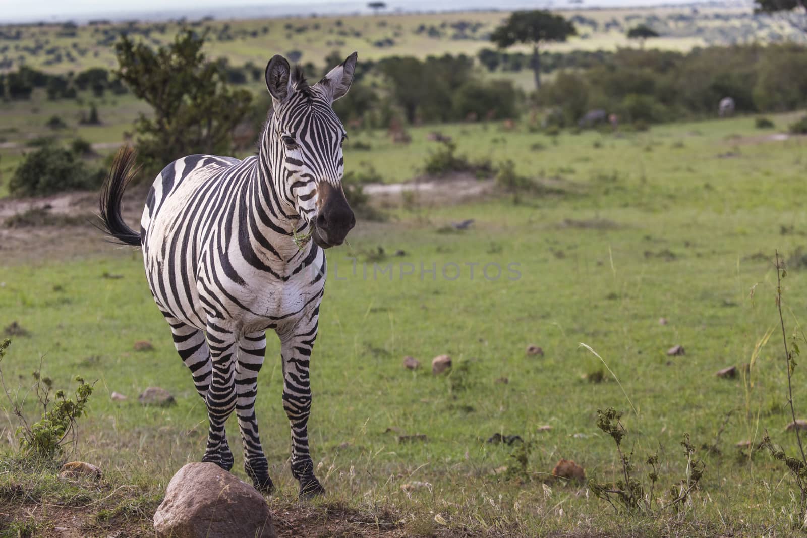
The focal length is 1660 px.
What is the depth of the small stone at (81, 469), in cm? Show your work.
Edge pixels: (60, 469), (101, 472)
Real size ≈ 19.5 cm
Size in pixels = √((101 - 60)² + (472 - 469)²) = 41 px
Depth = focal length · real size / size in pixels = 1660 · 19.5 / 41 = 789.5 cm
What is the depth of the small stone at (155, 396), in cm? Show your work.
Edge pixels: (138, 396), (175, 400)
Real size ≈ 28.7 cm
Size in pixels = √((175 - 138)² + (400 - 396)²) = 37 px
Depth = focal length · real size / size in pixels = 1660 · 28.7 / 37 = 1287.6 cm
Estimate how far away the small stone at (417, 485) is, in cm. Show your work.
Edge pixels: (400, 487), (431, 484)
Real size ≈ 16.8 cm
Size in pixels = √((431 - 400)² + (487 - 484)²) = 31 px
Depth = focal length · real size / size in pixels = 1660 · 16.8 / 31 = 899.6 cm
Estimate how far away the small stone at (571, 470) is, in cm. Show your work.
Edge pixels: (552, 470), (586, 477)
Real size ≈ 20.2 cm
Size in pixels = √((586 - 552)² + (477 - 470)²) = 35 px
Depth = focal length · real size / size in pixels = 1660 · 20.2 / 35 = 958.1 cm
